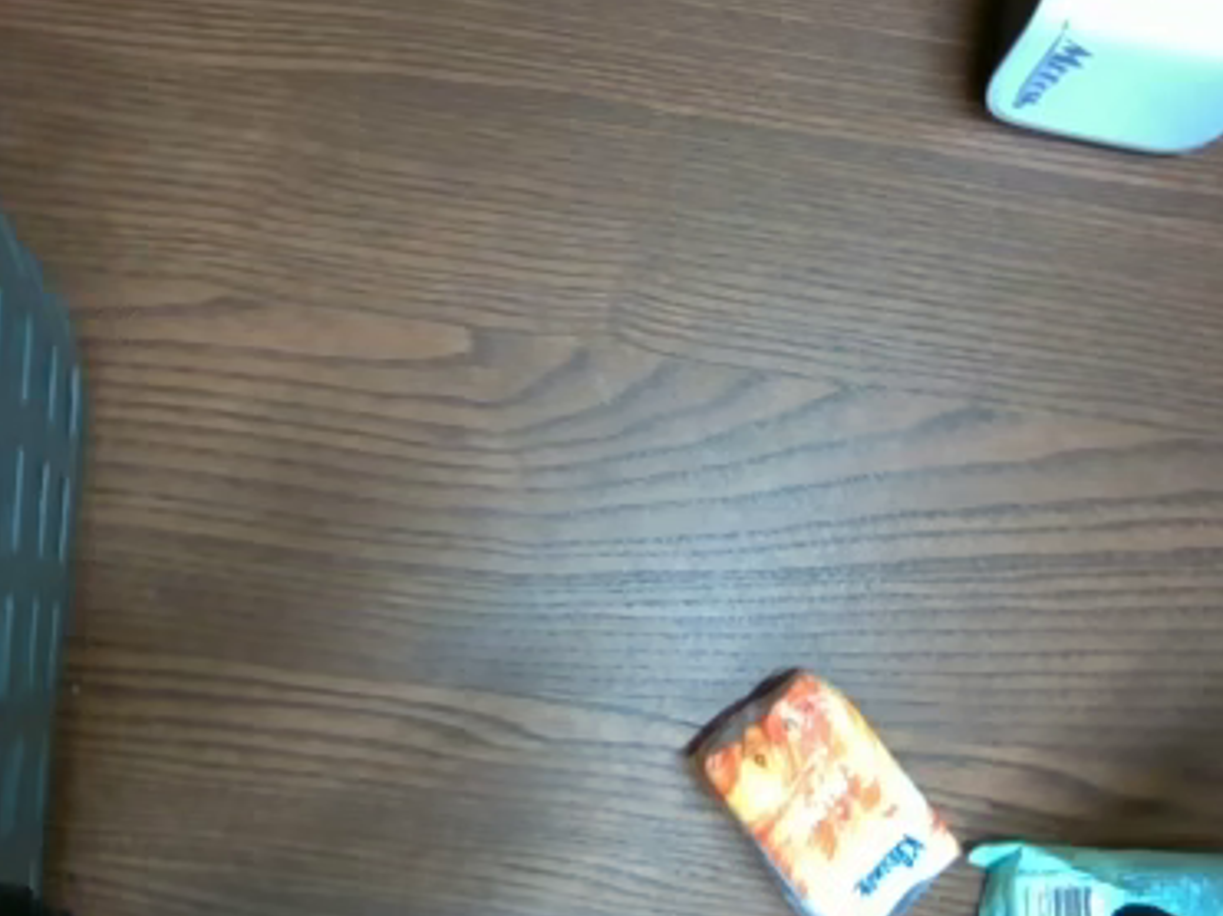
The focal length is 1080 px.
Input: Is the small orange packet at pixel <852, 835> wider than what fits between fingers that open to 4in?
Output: nope
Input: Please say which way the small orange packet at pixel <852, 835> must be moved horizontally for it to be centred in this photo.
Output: left
